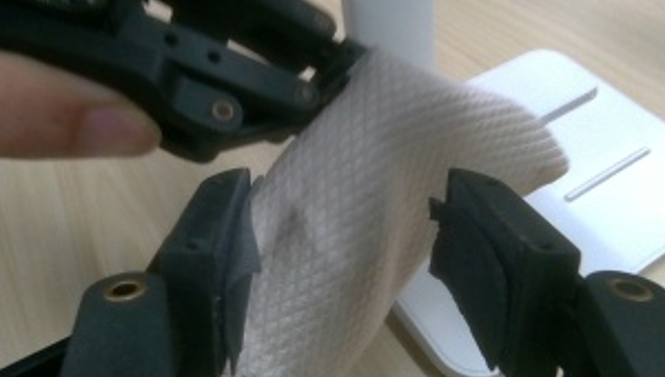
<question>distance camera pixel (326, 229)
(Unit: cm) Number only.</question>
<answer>12.1</answer>
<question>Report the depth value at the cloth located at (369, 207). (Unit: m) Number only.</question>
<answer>0.122</answer>
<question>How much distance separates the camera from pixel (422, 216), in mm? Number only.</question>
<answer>127</answer>
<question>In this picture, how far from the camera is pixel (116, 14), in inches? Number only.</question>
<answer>3.9</answer>
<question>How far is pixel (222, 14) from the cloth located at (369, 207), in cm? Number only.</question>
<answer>6.6</answer>
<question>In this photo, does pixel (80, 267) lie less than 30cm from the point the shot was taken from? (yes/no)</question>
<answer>Yes.</answer>
